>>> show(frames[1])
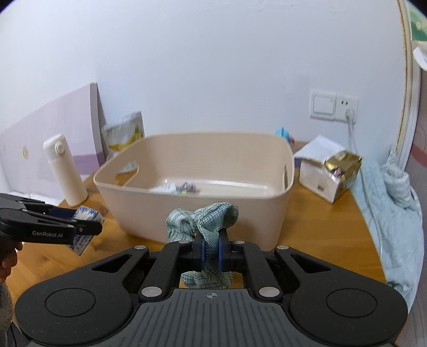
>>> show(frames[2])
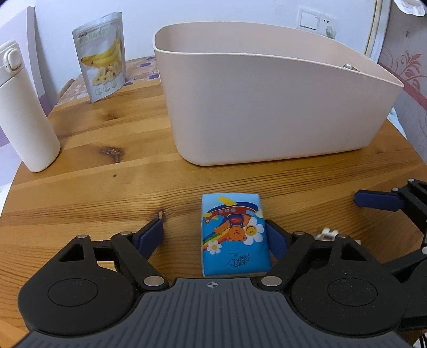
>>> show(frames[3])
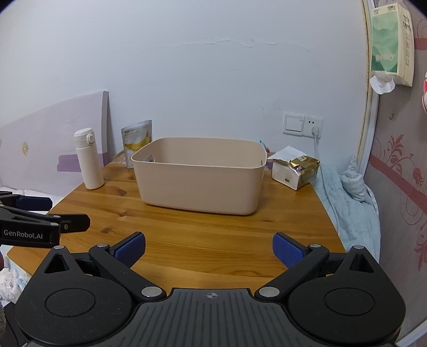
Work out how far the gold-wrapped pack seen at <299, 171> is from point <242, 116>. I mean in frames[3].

14.7 inches

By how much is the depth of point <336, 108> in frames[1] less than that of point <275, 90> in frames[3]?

7.1 inches

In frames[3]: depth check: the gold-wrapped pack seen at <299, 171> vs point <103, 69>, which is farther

point <103, 69>

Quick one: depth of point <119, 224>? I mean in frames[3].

15.6 inches

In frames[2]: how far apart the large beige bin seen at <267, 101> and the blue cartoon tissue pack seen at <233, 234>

3.8 inches

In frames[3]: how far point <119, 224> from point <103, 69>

30.5 inches

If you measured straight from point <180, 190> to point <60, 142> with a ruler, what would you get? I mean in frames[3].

35.4 inches

